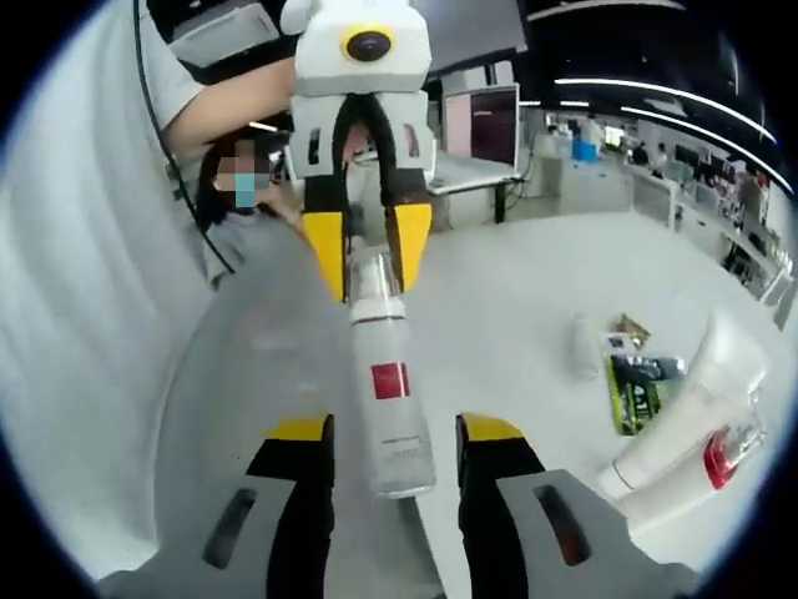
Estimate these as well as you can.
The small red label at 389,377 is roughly 1.5 cm across.
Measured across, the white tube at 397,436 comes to 2.3 cm.
